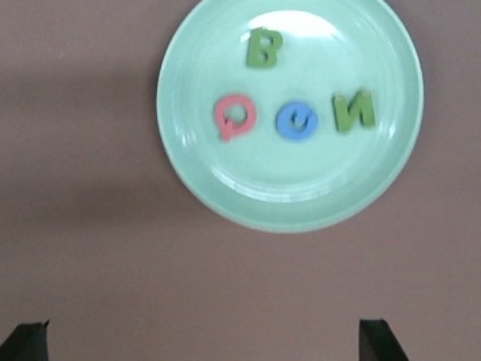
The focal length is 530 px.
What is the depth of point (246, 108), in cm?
41.1
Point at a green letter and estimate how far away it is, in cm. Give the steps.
Pixel: (361, 108)
Endpoints: (334, 114), (373, 107)
Size in the image = √((373 - 334)² + (114 - 107)²) = 40 px
Physical size ≈ 3.0 cm
Depth = focal length · physical size / size in the image = 530 · 3.0 / 40 = 39.8 cm
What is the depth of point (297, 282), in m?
0.450
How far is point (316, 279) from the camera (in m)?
0.450
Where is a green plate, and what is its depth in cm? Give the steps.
Pixel: (291, 88)
Endpoints: (157, 99), (422, 99)
Size in the image = 422 - 157 = 265 px
Physical size ≈ 19.7 cm
Depth = focal length · physical size / size in the image = 530 · 19.7 / 265 = 39.4 cm
